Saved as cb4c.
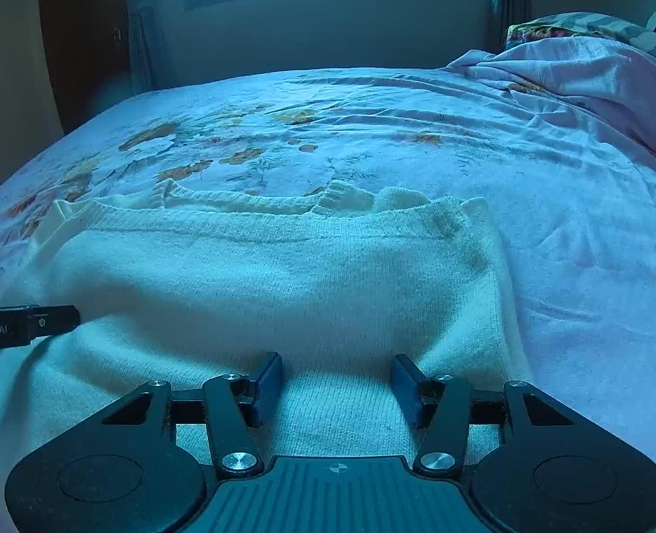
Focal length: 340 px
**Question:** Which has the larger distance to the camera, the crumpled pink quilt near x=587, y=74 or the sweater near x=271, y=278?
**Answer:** My answer is the crumpled pink quilt.

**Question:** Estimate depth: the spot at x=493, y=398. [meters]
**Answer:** About 0.081 m from the camera.

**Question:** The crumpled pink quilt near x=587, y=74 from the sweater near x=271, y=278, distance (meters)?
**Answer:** Close to 0.672 m.

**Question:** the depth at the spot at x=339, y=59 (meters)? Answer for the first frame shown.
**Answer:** 1.472 m.

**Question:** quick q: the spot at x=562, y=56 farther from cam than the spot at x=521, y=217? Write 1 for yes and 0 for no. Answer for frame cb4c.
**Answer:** 1

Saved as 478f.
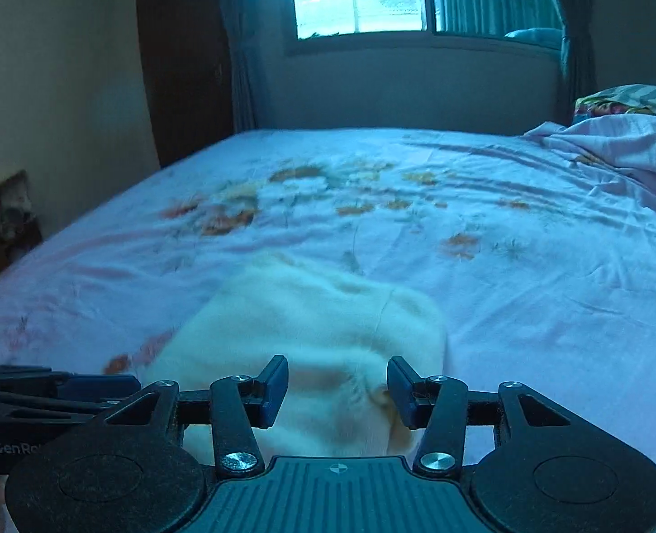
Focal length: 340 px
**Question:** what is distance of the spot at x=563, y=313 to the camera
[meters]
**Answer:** 0.266 m.

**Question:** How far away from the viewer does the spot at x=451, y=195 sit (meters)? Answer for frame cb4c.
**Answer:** Roughly 0.256 m from the viewpoint.

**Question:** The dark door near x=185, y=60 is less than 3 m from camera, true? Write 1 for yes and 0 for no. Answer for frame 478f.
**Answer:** 1

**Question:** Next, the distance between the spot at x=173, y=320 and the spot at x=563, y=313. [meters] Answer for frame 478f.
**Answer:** Approximately 0.395 m.

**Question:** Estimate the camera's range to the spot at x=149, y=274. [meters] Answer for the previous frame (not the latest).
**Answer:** It's roughly 0.194 m from the lens.

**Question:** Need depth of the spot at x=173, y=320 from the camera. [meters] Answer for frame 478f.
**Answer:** 0.328 m from the camera.

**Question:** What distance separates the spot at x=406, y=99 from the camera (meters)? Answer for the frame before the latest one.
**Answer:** Its depth is about 0.522 m.

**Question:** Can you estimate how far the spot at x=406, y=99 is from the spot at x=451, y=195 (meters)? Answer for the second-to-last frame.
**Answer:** 0.355 m

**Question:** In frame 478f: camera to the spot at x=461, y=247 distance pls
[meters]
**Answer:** 0.390 m.

